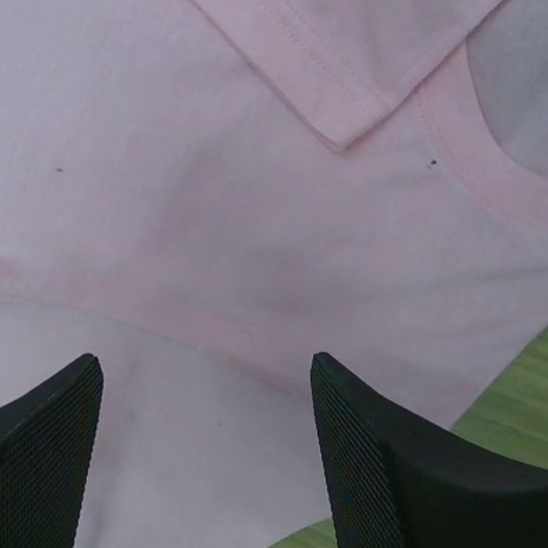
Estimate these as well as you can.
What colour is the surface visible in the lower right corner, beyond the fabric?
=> The surface there is green.
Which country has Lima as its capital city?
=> Peru
My fingers vs the pink cloth seen at column 123, row 165: how far apart, left to right? Give it in centimetres.
=> Left by 3.4 cm
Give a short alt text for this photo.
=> Gripper jaws above a pale garment
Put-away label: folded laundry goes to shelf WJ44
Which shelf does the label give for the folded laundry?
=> The label says folded laundry goes to shelf WJ44.
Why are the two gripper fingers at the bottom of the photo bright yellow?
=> They aren't yellow; both gripper fingers are black.
